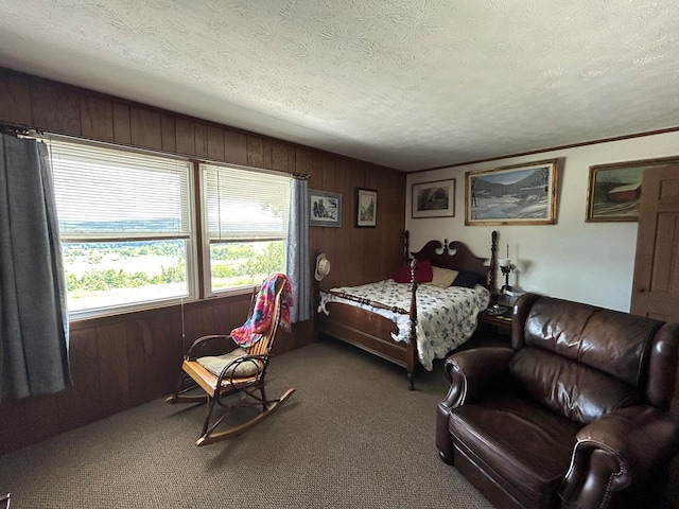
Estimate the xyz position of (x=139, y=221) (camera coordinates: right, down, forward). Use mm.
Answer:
(-1628, -272, 2383)

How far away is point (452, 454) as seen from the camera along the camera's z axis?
1784mm

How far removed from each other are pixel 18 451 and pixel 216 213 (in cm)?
214

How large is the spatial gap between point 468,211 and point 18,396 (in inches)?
189

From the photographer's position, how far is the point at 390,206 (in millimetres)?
4766

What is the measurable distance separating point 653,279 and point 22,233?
4900mm

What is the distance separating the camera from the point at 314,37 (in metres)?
1.48

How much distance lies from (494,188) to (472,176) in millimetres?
355

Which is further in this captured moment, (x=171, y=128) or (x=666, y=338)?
(x=171, y=128)

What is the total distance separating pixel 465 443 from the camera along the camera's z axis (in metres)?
1.62

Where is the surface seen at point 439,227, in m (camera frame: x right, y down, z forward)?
(1.58, -0.43, 4.62)

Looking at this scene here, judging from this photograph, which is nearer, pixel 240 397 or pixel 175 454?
pixel 175 454

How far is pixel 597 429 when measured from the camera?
4.01 feet

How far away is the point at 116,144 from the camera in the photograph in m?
2.20

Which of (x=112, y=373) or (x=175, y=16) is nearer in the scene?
(x=175, y=16)

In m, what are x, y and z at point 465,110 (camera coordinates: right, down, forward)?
(1.02, -1.17, 2.39)

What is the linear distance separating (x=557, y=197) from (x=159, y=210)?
4.23 metres

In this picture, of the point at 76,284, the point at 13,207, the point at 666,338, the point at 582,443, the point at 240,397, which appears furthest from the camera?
the point at 240,397

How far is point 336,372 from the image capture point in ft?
9.92

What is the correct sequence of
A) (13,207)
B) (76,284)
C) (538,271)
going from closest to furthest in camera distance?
(13,207)
(76,284)
(538,271)

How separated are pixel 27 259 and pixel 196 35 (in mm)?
1747

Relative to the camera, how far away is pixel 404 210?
5039 mm

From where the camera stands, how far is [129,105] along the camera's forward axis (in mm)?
2262
